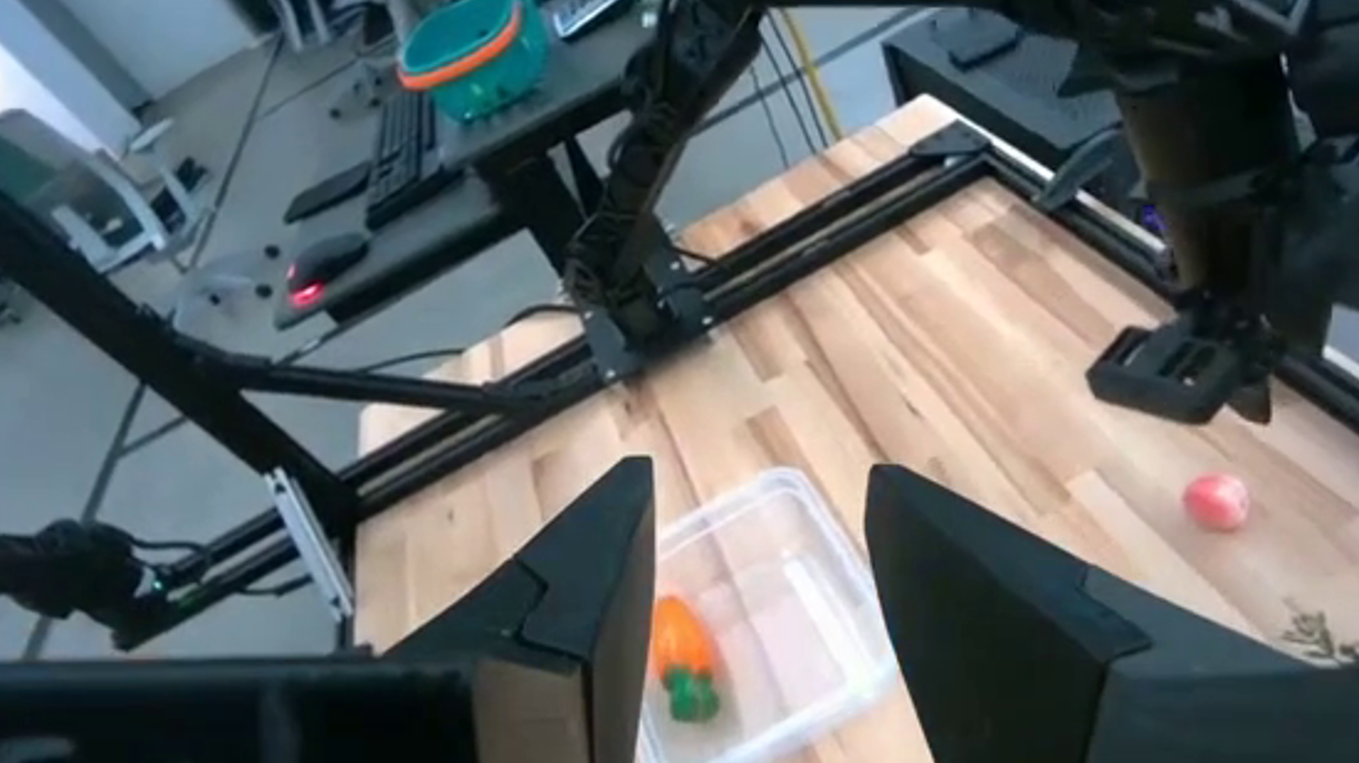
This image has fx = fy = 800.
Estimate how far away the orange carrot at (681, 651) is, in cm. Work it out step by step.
Physical span: about 8.7 cm
Edge pixels: (672, 595), (693, 721)
Apparent span = sqrt((693 - 672)^2 + (721 - 595)^2) = 128 px
Distance = focal length * physical span / apparent span = 800 * 8.7 / 128 = 54.4 cm
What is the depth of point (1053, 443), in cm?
56.4
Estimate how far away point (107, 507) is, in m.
2.806
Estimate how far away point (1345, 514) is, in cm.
45.9
